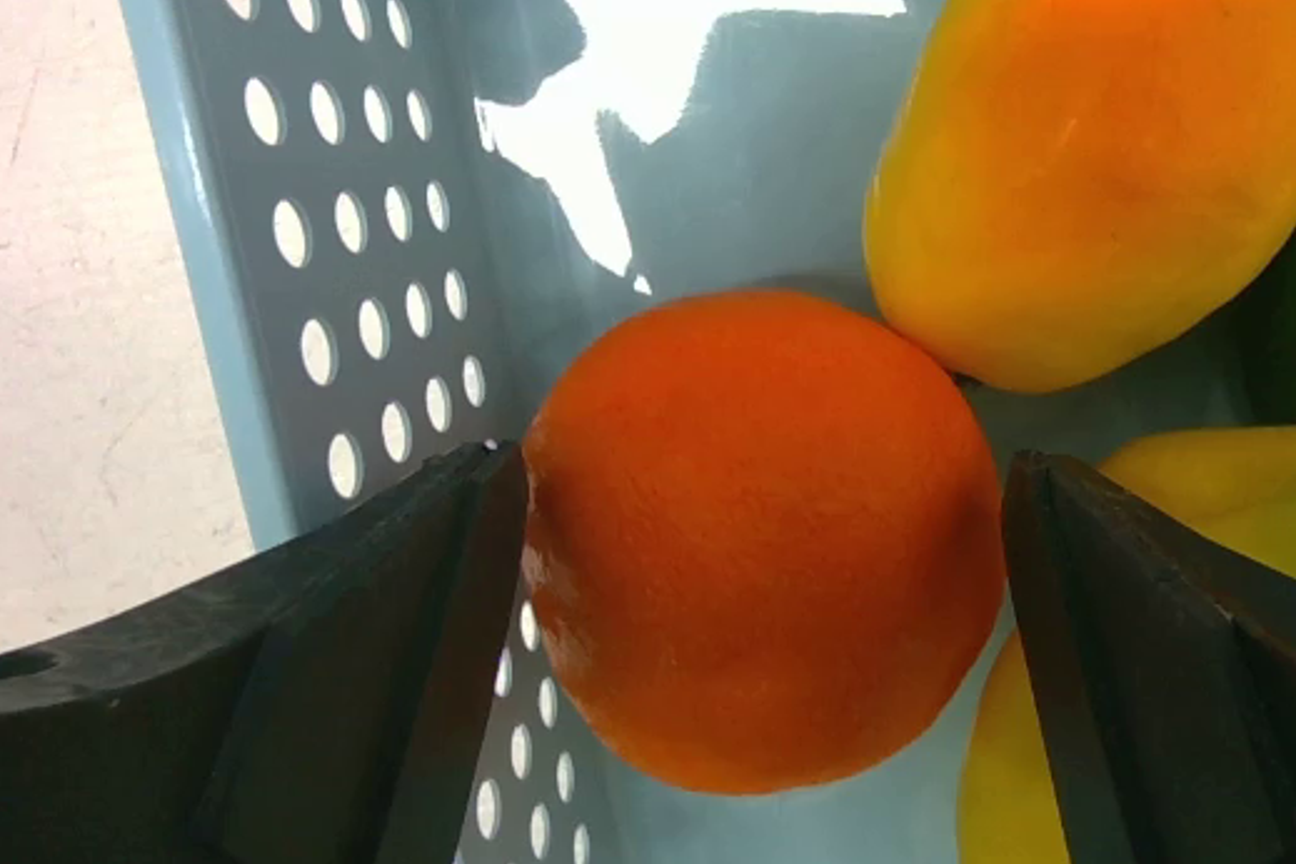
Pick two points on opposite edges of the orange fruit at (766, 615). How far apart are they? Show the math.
Real size ≈ 6.8 cm
Opposite edges: (746, 293), (777, 789)
Apparent size = sqrt((777 - 746)^2 + (789 - 293)^2) = 497 px
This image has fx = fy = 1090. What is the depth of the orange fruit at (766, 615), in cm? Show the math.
Distance = focal length * real size / apparent size = 1090 * 6.8 / 497 = 14.9 cm
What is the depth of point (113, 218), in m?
0.200
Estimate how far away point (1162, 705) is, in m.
0.094
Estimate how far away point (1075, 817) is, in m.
0.119
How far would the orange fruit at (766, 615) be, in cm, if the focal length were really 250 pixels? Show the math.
Distance = focal length * real size / apparent size = 250 * 6.8 / 497 = 3.4 cm
